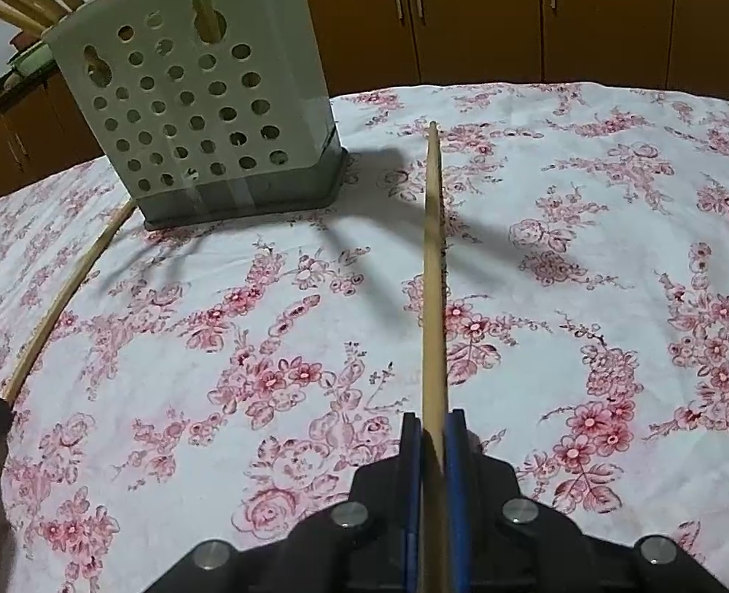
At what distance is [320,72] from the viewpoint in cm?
21.4

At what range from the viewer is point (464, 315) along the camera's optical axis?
0.159 meters

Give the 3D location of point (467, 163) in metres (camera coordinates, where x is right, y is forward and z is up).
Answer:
(0.054, 0.229, 0.072)

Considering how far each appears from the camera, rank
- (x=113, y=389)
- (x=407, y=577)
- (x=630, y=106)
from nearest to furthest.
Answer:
(x=407, y=577), (x=113, y=389), (x=630, y=106)

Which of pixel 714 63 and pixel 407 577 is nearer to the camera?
pixel 407 577

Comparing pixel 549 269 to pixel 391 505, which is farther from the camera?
pixel 549 269

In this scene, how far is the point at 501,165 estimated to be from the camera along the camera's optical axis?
223mm

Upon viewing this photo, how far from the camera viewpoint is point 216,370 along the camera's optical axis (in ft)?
0.548

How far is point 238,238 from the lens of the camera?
22.7cm

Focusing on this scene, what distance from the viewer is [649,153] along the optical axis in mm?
213

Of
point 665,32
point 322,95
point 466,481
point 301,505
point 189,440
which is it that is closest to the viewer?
point 466,481

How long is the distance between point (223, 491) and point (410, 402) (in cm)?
6.9

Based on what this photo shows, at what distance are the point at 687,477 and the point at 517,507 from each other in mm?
67

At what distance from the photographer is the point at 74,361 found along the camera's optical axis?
0.193 m

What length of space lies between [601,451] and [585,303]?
0.195 feet

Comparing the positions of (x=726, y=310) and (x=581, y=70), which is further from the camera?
(x=581, y=70)

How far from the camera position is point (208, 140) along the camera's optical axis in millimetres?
209

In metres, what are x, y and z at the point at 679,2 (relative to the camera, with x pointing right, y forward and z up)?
(0.870, 0.857, 0.895)

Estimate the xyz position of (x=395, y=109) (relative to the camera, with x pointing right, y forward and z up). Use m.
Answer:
(0.018, 0.294, 0.130)

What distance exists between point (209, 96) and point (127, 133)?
0.196 ft

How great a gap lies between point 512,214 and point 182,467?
0.172m

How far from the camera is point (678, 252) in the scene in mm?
157
